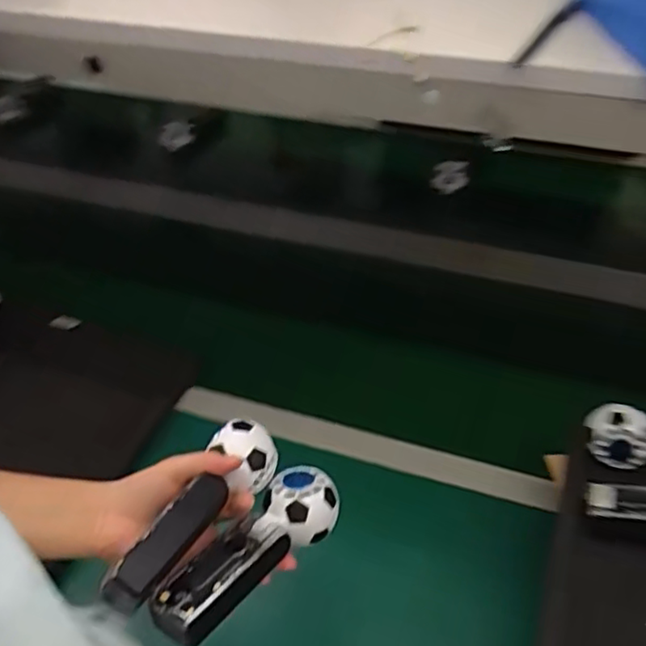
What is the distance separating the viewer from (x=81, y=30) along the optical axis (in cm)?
56.0

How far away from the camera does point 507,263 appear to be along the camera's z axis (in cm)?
110.7

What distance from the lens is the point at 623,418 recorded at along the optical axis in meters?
0.637

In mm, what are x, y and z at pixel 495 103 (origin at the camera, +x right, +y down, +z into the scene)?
(137, -174, 480)

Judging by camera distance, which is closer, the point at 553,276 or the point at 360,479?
the point at 360,479

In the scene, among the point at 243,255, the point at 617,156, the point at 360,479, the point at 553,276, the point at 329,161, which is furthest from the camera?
the point at 329,161

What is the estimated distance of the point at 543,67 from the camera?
17.76 inches

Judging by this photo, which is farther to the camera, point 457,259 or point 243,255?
point 243,255

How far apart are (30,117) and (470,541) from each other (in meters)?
1.533

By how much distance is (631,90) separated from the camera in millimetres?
435

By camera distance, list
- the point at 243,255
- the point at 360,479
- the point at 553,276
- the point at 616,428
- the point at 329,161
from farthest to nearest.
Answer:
the point at 329,161, the point at 243,255, the point at 553,276, the point at 360,479, the point at 616,428

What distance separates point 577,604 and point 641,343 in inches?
26.39

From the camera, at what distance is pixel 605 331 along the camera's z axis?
3.621ft

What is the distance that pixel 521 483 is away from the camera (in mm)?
784

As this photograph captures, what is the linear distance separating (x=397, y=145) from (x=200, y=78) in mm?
922

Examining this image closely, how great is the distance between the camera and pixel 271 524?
51.9 cm

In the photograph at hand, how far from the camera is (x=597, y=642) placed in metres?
0.524

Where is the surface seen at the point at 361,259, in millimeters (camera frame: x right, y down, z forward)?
(75, -122, 1176)

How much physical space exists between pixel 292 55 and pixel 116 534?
0.406 metres

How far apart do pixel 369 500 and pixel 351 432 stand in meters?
0.119

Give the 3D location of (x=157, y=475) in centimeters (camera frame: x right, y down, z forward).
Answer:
(-13.4, 12.3, 51.7)

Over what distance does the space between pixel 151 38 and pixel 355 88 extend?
18.9 centimetres

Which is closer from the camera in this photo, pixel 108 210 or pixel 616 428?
pixel 616 428
